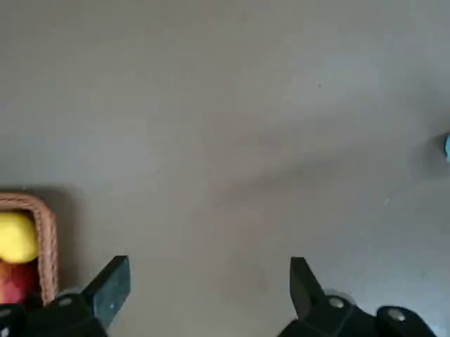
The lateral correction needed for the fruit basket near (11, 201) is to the left.
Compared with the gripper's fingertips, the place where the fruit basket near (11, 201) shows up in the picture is higher.
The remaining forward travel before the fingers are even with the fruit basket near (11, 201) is 217mm.
